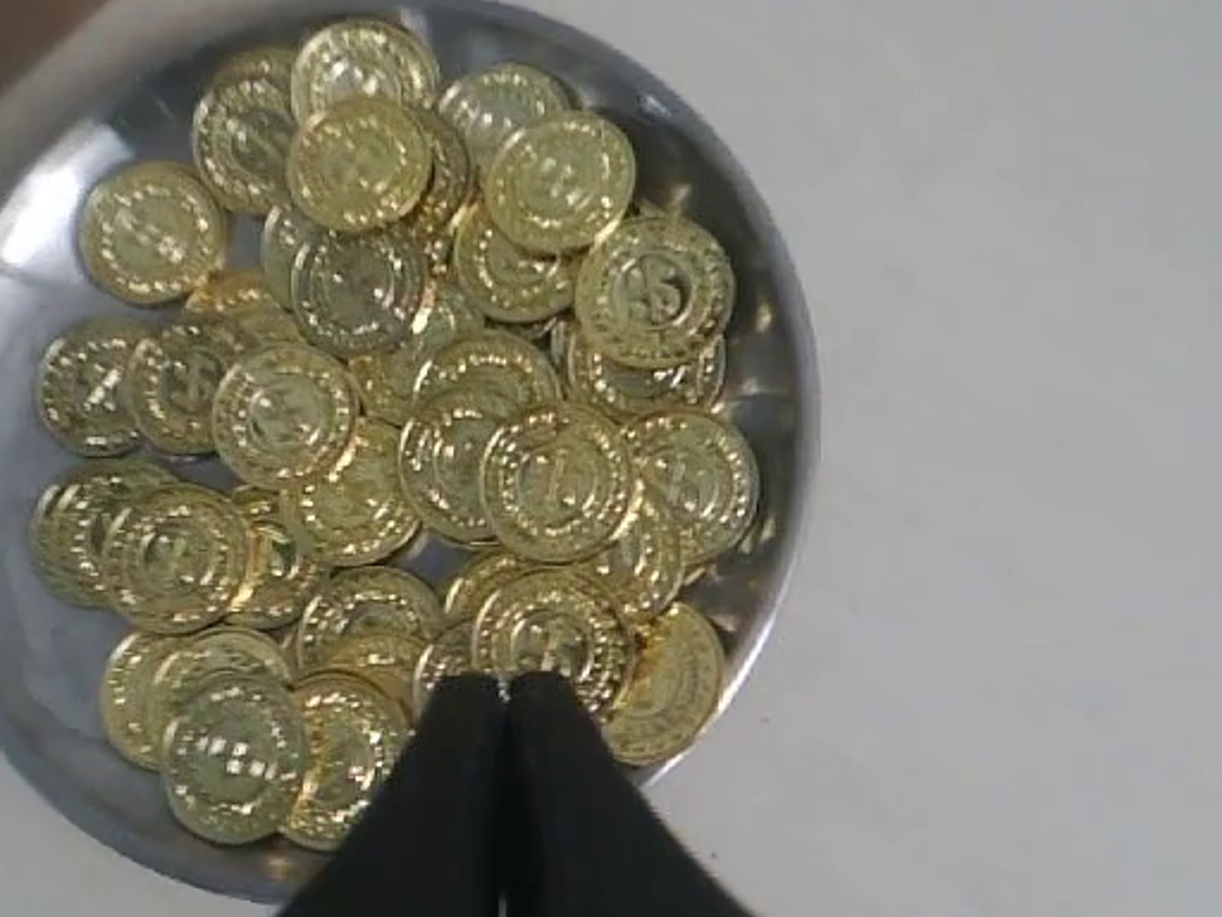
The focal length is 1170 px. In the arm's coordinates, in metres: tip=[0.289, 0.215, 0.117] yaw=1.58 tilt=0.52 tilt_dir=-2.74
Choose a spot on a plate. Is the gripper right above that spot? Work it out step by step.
Plate: at (25, 653)
Where the gripper would land: (606, 664)
Gap right in the image ≈ -0.131 m
Gap up in the image ≈ -0.001 m
Image right, in the arm's axes = (cos(yaw), sin(yaw)) = (cos(1.58), sin(1.58)) = (-0.009, 1.000)
Image up, in the arm's axes = (-sin(yaw), cos(yaw)) = (-1.000, -0.009)
Move = gap right * image right + gap up * image up = -0.131 * (-0.009, 1.000) + (-0.001) * (-1.000, -0.009) = (0.002, -0.131) m
New position = tip + move = (0.289, 0.215) + (0.002, -0.131) = (0.291, 0.084) m
Distance to move = sqrt(0.002^2 + (-0.131)^2) = 0.131 m
Lined up (within 0.02 m)? 0.131 >= 0.02, so no
